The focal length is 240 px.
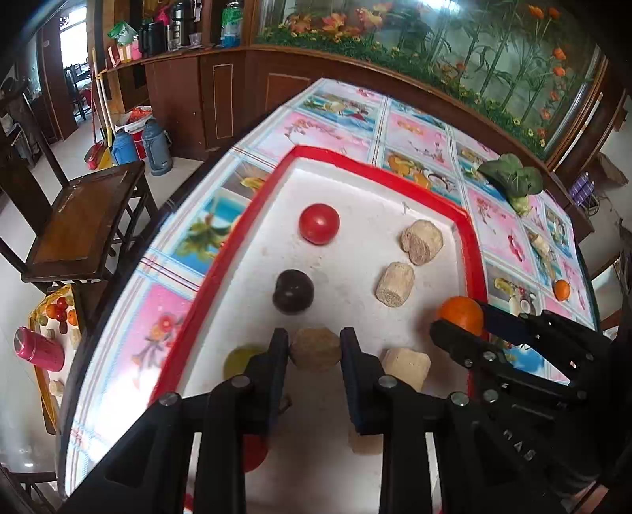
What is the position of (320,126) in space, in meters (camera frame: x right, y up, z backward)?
(0.010, 0.200, -0.291)

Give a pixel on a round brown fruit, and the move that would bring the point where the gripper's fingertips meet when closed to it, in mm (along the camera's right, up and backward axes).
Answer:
(316,348), offset (2, 0, 24)

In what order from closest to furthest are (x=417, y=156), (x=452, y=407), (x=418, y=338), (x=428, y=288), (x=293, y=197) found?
(x=452, y=407) → (x=418, y=338) → (x=428, y=288) → (x=293, y=197) → (x=417, y=156)

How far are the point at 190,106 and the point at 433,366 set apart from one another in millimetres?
1458

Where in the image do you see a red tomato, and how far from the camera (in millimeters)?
(319, 223), 172 millimeters

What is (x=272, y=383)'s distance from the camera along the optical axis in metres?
0.08

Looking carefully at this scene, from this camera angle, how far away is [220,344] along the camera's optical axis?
0.464ft

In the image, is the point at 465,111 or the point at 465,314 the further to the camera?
the point at 465,111

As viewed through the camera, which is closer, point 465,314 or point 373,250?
point 465,314

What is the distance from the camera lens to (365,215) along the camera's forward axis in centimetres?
21.8

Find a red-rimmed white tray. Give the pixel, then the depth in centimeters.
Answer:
(379,190), 23.0 centimeters

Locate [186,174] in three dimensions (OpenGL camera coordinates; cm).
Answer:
(-73.1, 56.6, -119.1)

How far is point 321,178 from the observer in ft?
0.77

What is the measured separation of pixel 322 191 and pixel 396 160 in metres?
0.14

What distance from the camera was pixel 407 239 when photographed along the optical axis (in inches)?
7.49

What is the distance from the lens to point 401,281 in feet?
0.53

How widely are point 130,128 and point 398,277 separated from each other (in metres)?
1.62

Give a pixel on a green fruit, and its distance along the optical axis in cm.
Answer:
(241,358), 11.8 cm

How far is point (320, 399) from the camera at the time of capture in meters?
0.14

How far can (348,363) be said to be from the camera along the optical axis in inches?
3.67

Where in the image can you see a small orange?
(561, 289)

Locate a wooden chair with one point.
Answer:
(87, 222)

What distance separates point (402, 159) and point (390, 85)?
912 mm
